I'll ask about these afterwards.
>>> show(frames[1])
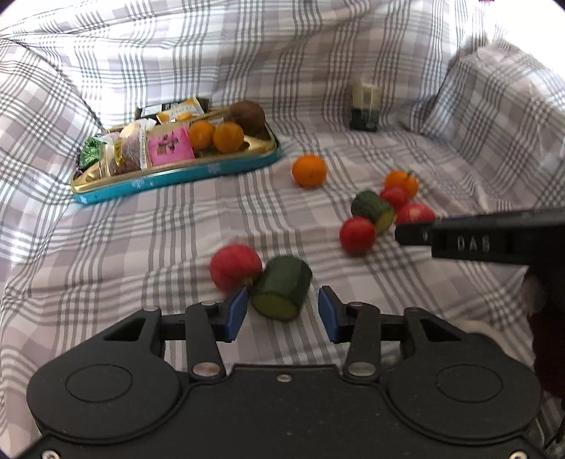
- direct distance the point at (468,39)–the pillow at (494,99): 24 cm
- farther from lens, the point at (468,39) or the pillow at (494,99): The point at (468,39)
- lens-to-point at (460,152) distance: 41 cm
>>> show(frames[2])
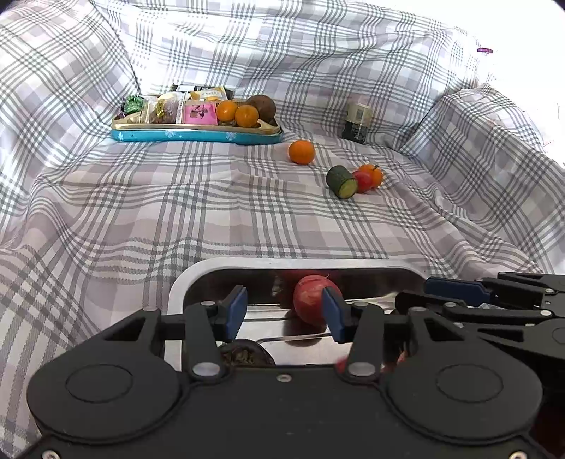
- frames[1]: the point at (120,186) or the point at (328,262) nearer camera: The point at (328,262)
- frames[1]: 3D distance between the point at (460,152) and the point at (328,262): 39 cm
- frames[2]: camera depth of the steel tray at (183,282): 18 cm
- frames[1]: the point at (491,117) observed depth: 31 cm
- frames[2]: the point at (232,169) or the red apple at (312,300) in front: The red apple at (312,300)
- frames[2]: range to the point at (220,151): 38 cm
